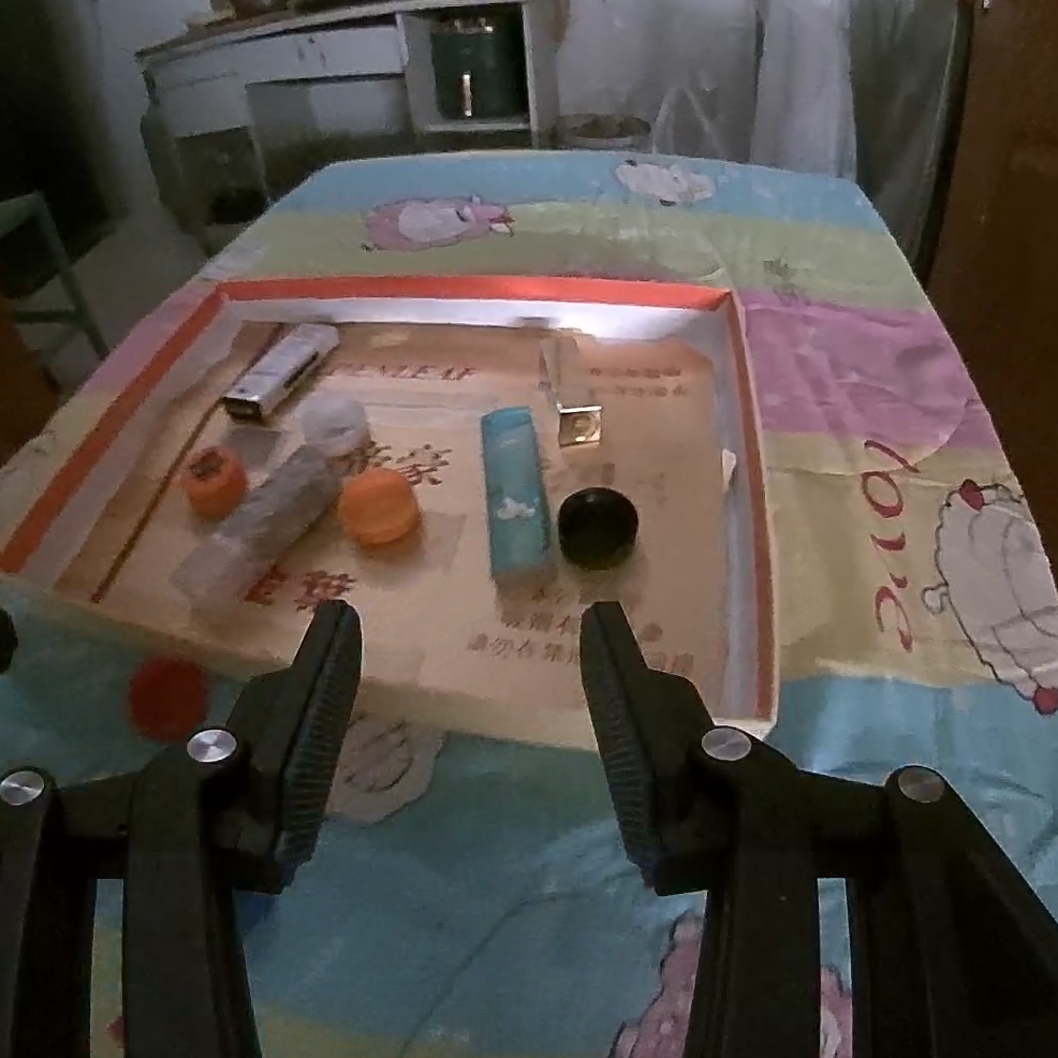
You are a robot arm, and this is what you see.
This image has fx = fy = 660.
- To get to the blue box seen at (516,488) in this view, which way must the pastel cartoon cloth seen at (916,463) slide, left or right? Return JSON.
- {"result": "left"}
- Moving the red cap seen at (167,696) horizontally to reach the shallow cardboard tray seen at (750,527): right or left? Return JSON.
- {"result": "right"}
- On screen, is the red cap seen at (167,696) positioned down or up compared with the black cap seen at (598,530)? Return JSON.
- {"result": "down"}
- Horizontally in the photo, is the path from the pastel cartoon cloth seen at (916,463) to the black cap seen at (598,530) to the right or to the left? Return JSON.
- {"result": "left"}
